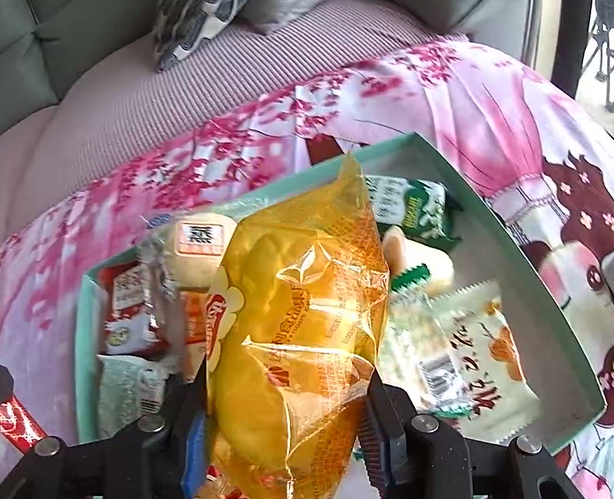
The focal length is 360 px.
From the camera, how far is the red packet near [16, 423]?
10.7 centimeters
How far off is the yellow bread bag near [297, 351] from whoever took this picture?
9.0 centimeters
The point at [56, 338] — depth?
25.2 centimeters
